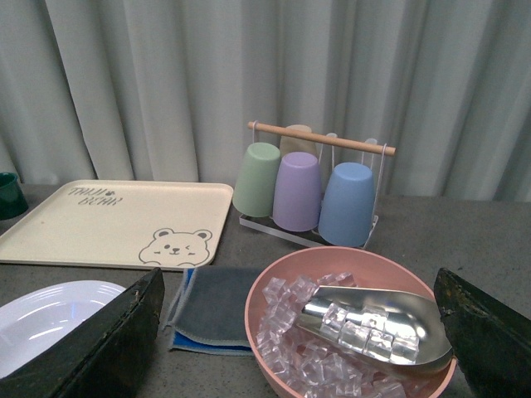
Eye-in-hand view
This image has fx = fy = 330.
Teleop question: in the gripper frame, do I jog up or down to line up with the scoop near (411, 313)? down
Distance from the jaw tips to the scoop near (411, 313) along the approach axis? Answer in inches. 5.8 in
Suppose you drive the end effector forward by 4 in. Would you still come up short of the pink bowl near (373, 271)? yep
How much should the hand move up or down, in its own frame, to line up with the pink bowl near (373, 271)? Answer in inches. down 7.8 in
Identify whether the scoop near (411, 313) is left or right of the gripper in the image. right
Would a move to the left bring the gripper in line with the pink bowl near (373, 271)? nope
